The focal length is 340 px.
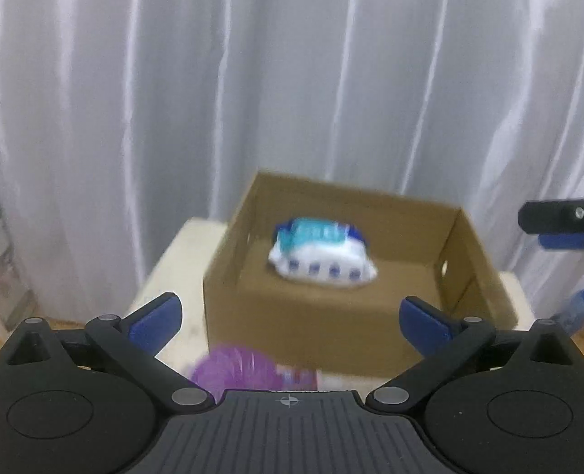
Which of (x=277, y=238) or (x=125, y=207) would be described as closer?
(x=277, y=238)

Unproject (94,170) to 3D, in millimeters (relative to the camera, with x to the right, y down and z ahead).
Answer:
(-328, -107, 477)

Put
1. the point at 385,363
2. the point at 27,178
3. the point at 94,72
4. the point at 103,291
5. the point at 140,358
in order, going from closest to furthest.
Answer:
1. the point at 140,358
2. the point at 385,363
3. the point at 94,72
4. the point at 27,178
5. the point at 103,291

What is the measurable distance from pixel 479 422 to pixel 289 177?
37.1 centimetres

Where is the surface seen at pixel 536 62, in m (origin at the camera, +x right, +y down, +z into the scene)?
(0.441, -0.304, 0.413)

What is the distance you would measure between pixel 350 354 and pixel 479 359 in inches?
8.35

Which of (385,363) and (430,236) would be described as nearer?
(385,363)

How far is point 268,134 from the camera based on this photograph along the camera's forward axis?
0.502m

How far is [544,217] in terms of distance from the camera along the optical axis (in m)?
0.146

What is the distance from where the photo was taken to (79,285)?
0.647m

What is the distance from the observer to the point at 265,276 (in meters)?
0.411

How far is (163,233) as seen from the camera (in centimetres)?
60.6

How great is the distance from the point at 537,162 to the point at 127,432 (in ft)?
2.323

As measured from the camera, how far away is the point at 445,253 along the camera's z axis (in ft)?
1.431

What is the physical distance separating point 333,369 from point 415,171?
0.414 metres

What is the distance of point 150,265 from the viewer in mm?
616

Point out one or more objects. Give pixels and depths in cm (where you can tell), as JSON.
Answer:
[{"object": "open cardboard box", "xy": [304, 327], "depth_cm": 26.1}, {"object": "blue bottle", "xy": [580, 305]}, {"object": "pale table", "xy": [180, 255], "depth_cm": 41.5}]

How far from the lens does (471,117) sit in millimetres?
492
